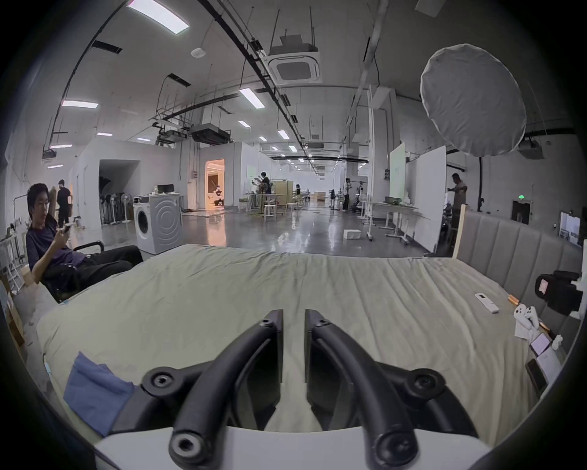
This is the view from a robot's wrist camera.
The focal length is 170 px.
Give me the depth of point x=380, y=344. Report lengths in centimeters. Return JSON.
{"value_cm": 35.2}
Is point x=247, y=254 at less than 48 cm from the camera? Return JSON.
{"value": false}
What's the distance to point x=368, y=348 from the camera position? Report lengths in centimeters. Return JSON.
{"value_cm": 34.4}
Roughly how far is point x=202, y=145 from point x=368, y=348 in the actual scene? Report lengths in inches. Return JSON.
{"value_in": 346.5}
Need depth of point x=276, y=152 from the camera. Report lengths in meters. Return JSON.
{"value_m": 7.557}
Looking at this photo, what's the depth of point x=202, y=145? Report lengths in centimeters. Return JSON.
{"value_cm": 659.4}
